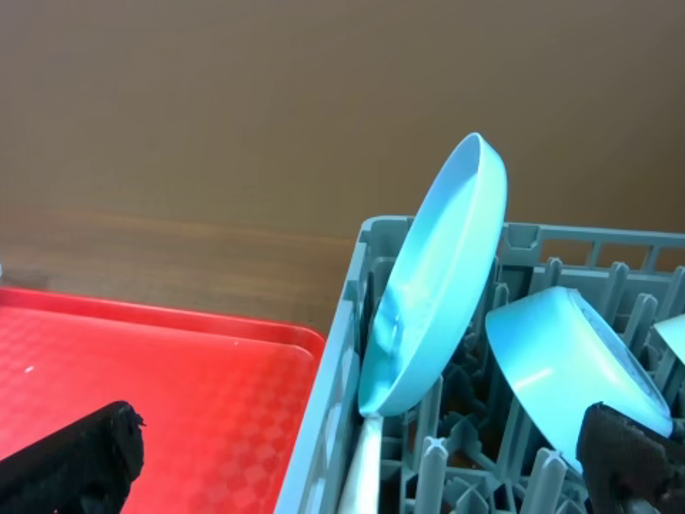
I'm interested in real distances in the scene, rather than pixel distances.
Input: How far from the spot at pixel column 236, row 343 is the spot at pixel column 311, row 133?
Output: about 0.302 m
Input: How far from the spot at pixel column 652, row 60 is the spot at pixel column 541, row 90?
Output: about 0.117 m
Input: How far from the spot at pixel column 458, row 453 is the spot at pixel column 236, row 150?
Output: about 0.488 m
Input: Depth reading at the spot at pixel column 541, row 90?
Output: about 0.522 m
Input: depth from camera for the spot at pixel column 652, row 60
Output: about 0.486 m
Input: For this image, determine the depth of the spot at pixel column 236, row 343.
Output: about 0.424 m
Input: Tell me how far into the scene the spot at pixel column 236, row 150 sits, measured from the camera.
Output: about 0.634 m
